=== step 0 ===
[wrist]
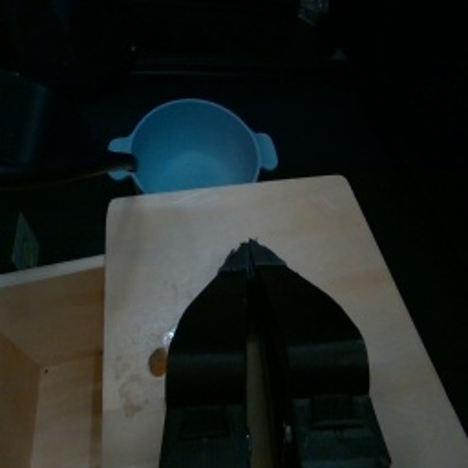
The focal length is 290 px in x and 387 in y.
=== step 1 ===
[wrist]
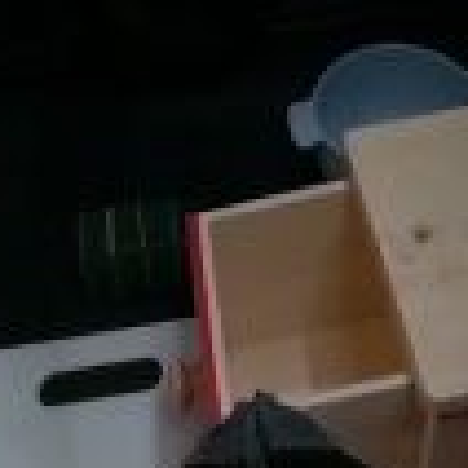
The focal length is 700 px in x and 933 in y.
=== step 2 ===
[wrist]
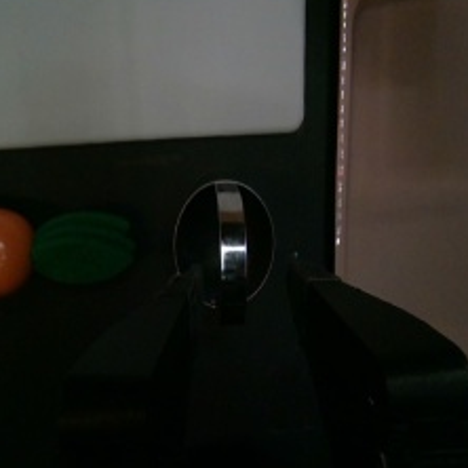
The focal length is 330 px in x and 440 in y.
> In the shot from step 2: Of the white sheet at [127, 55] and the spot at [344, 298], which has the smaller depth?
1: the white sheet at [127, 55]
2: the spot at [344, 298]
2: the spot at [344, 298]
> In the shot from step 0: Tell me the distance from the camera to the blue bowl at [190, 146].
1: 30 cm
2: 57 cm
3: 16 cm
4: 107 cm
1: 30 cm
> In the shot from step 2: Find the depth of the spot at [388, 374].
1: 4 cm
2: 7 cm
2: 7 cm
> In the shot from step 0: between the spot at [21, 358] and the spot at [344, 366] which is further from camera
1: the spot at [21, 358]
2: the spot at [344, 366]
1: the spot at [21, 358]
